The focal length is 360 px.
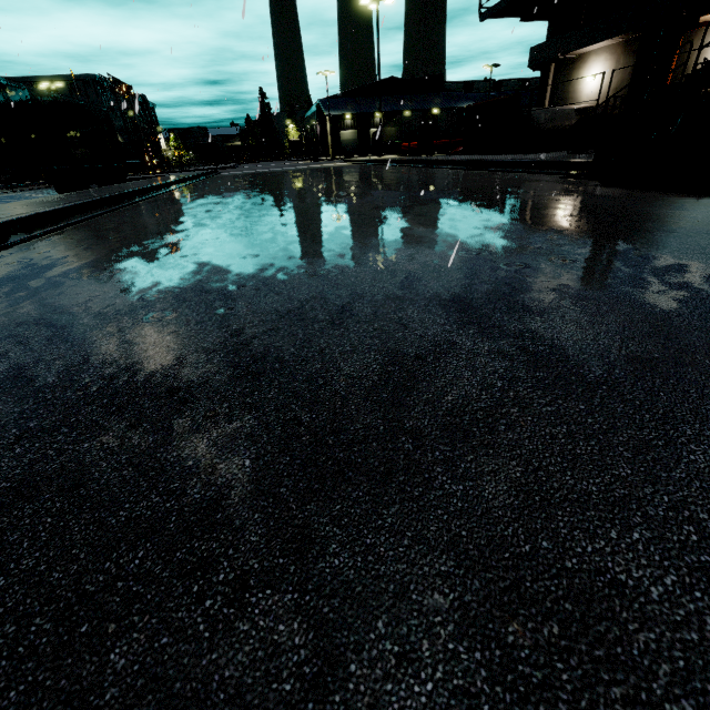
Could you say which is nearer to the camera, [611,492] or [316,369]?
[611,492]

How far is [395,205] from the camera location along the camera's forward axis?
5.98 meters

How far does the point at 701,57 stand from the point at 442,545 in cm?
2402

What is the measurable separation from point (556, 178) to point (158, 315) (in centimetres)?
905

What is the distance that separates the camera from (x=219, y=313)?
2.28 metres

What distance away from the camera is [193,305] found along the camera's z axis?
2.44 metres

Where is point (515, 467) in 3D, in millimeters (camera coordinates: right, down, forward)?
(474, 333, 1049)

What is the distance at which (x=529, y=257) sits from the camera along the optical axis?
2865 mm

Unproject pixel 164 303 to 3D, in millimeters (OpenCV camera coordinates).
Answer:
(-1349, -366, 2518)

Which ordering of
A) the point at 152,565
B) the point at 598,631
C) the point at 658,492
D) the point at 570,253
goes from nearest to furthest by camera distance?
1. the point at 598,631
2. the point at 152,565
3. the point at 658,492
4. the point at 570,253

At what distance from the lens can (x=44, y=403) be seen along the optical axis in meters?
1.52

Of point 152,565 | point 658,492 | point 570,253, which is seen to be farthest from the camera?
point 570,253

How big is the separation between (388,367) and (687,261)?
2.53 metres

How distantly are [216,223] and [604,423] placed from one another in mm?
5851

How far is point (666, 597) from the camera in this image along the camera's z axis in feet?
2.41

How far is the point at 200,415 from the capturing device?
137cm

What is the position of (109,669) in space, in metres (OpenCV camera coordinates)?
(-0.48, 0.61, 0.69)

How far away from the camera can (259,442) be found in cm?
122

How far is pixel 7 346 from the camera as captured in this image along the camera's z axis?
2055 millimetres

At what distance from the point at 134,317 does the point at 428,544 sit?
2281 mm

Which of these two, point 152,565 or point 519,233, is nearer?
point 152,565

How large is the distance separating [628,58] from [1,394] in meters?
27.0
